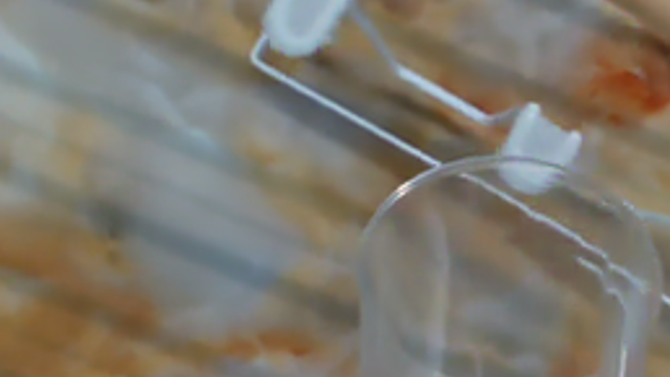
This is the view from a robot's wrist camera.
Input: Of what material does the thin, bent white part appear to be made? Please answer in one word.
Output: Metal
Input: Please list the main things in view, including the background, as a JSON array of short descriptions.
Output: ["white wire frame with thicker white pieces", "transparent rounded object", "streaked multicoloured surface"]
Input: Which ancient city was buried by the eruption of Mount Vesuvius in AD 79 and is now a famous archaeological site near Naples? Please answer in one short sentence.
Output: The city was Pompeii.
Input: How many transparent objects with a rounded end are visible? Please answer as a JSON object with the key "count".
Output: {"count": 1}
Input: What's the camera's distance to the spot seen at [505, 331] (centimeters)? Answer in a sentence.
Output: The depth is 44.4cm.
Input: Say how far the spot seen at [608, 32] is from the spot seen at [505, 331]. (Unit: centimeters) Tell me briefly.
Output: About 14.9cm.
